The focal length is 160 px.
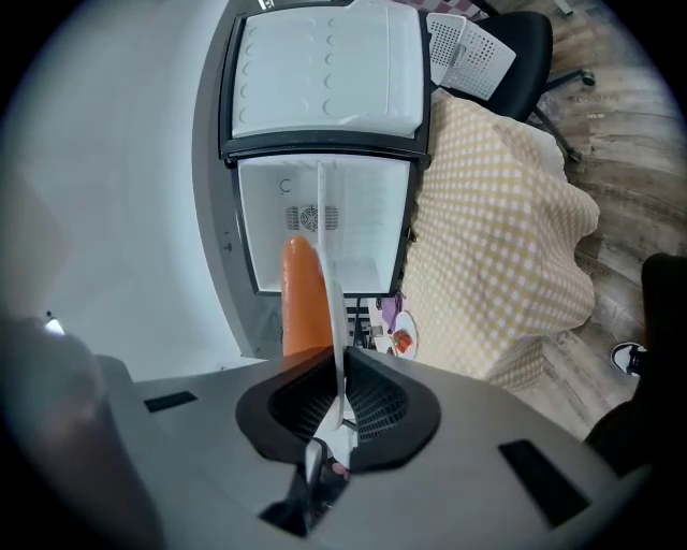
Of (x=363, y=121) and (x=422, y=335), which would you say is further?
(x=422, y=335)

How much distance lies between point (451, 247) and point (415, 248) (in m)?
0.133

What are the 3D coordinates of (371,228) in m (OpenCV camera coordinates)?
(0.099, -0.163, 0.592)

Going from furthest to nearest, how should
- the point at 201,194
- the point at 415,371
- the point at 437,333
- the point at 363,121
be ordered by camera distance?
the point at 201,194
the point at 437,333
the point at 363,121
the point at 415,371

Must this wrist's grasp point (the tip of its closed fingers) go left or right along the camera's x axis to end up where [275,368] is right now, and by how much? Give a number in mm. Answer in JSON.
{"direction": "left", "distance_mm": 28}

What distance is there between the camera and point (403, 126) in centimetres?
24.5

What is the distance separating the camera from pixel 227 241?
99.32 inches

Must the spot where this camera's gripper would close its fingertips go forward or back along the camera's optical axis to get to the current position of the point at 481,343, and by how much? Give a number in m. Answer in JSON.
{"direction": "forward", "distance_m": 0.083}

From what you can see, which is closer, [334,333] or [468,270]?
[334,333]

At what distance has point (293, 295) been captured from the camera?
0.349 ft

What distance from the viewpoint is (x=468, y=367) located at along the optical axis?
8.06 inches

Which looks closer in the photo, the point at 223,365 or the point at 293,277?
the point at 293,277

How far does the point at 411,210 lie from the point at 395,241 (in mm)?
95

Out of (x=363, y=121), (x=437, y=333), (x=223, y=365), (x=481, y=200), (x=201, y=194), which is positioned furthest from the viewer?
(x=223, y=365)

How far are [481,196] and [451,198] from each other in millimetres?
74

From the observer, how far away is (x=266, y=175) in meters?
0.411

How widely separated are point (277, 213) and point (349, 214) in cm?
25.8

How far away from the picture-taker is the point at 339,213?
56.7cm

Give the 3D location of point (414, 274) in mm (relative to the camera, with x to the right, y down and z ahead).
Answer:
(183, 7, 410)

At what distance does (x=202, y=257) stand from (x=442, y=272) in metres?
1.698

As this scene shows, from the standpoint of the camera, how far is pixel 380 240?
0.552m

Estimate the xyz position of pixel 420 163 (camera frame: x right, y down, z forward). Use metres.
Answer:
(0.171, -0.247, 0.313)

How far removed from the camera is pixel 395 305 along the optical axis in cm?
49.3

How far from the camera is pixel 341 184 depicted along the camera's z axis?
1.694ft

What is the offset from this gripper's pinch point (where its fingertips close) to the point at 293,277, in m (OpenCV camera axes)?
(-0.028, -0.049, 0.000)

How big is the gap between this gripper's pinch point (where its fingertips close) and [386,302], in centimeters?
49.7
